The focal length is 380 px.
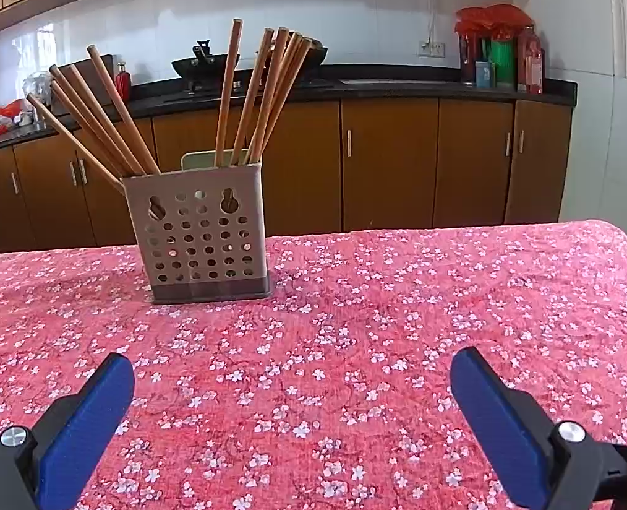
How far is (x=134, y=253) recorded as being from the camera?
1.551 feet

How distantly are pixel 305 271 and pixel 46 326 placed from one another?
29.5cm

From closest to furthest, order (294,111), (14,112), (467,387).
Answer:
(467,387) → (294,111) → (14,112)

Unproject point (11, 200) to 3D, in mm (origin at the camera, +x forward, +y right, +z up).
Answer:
(1405, -1452, 255)

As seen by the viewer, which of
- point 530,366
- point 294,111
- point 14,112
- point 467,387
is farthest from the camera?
point 14,112

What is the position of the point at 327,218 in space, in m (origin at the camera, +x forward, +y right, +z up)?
(1.600, 0.059, 0.152)

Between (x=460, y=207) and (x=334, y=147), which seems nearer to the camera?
(x=334, y=147)

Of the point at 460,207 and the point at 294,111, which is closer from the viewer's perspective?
the point at 294,111

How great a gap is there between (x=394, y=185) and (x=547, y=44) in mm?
1199

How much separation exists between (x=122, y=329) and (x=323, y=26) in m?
1.867

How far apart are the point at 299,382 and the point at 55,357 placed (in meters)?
0.229

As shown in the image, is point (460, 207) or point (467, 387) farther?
point (460, 207)

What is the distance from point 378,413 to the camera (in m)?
0.249

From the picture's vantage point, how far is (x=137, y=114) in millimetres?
1323

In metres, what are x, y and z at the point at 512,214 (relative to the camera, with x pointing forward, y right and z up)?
(1.651, 0.956, 0.187)

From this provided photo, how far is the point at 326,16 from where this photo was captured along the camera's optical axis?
1683 mm

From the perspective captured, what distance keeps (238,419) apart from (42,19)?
2.453 m

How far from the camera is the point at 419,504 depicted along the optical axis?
0.183 meters

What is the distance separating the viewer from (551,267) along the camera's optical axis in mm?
421

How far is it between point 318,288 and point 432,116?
4.191 ft

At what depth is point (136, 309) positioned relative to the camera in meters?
0.361

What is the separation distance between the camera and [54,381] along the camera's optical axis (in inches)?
10.31

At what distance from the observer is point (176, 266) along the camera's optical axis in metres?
0.362
